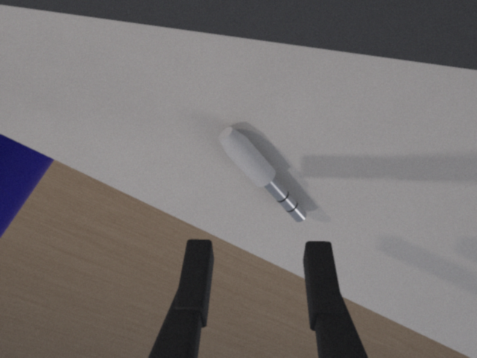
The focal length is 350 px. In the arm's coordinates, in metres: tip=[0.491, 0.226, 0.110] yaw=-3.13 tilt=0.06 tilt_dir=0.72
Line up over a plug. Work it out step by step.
Plug: pixel (258, 170)
Going straight down, the gripper lands at: (262, 180)
Gap right in the image ≈ -0.002 m
Gap up in the image ≈ 0.005 m
Image right, in the arm's axes = (cos(yaw), sin(yaw)) = (cos(-3.13), sin(-3.13)) = (-1.000, -0.012)
Image up, in the arm's axes = (-sin(yaw), cos(yaw)) = (0.012, -1.000)
Move = gap right * image right + gap up * image up = -0.002 * (-1.000, -0.012) + 0.005 * (0.012, -1.000) = (0.002, -0.005) m
Target = tip + move = (0.491, 0.226) + (0.002, -0.005) = (0.493, 0.221) m
Length of the move = sqrt(0.002^2 + (-0.005)^2) = 0.005 m
Lined up already (within 0.02 m)? 0.005 < 0.02, so yes
